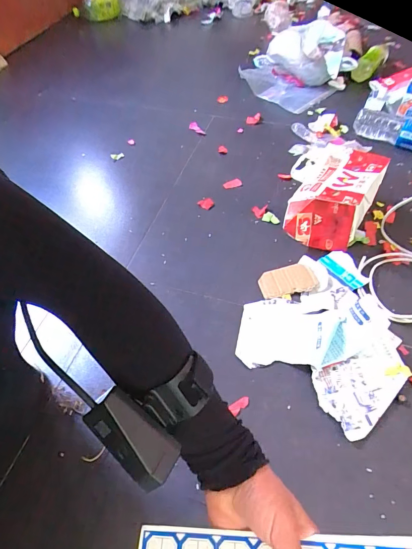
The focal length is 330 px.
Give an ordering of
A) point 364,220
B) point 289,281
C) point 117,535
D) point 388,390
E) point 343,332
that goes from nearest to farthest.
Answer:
point 117,535 < point 388,390 < point 343,332 < point 289,281 < point 364,220

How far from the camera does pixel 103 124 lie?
1012 millimetres

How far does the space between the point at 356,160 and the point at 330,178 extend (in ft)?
0.227

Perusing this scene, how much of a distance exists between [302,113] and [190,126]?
0.319 m

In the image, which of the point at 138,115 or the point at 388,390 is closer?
the point at 388,390

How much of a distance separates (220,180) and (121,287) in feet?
1.987

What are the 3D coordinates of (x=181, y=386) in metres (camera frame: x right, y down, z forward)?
(-0.019, 0.084, 0.250)

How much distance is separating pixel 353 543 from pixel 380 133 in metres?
0.850

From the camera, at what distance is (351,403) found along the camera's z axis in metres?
0.468

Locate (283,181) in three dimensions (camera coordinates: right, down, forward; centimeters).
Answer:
(18.0, -21.5, 77.1)

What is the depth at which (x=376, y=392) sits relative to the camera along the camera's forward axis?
1.544ft

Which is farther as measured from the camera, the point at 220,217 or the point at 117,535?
the point at 220,217

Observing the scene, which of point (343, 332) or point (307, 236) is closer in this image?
point (343, 332)

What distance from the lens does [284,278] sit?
599 millimetres

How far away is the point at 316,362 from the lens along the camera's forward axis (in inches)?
19.57

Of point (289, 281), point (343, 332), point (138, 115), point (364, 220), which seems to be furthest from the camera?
point (138, 115)

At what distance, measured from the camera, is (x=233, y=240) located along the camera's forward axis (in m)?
0.681

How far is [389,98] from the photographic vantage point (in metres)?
0.883

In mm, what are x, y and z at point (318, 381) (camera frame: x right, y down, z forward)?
(163, 156, 485)

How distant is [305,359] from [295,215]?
26.0 cm

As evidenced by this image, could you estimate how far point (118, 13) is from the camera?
1410 millimetres

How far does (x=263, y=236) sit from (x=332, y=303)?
198 mm

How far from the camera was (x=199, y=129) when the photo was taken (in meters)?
0.924
